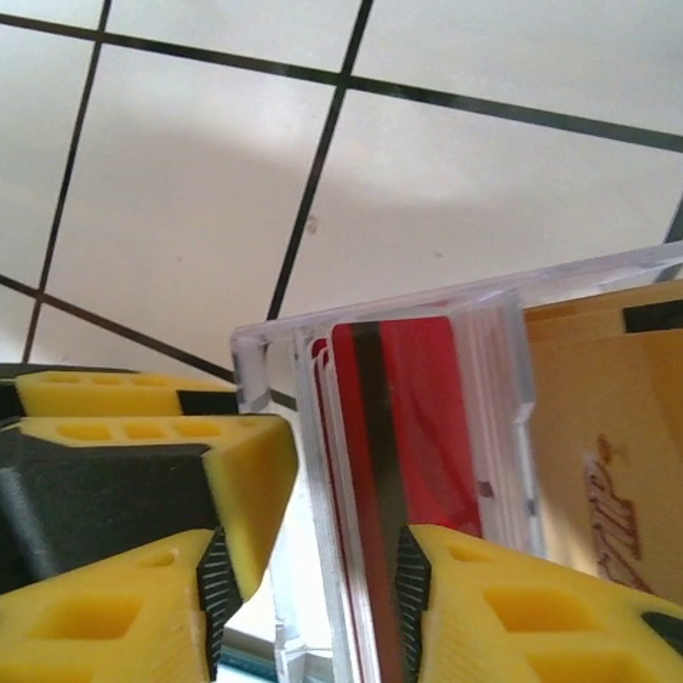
> In this wrist-cam shot, should you move up or down to point straight at the yellow card at x=643, y=457? Tell me briefly.
Up, as the camera sees it.
> how far do the fingers have to go forward to get to the yellow card at x=643, y=457
Tell me briefly.
Close to 0.007 m.
> how much do we shift the wrist sideways to center the fingers on the yellow card at x=643, y=457
Reply in plain English.
Roughly 0.055 m to the right for the yellow card at x=643, y=457.
